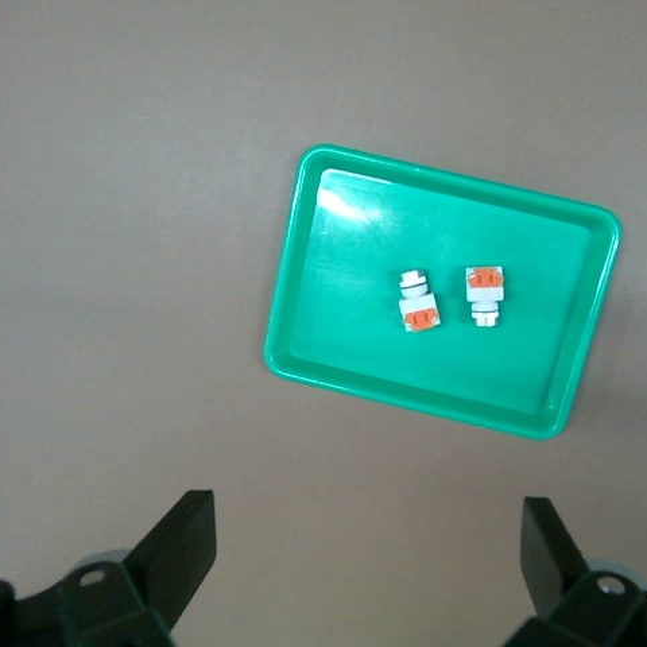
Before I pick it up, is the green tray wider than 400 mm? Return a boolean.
False
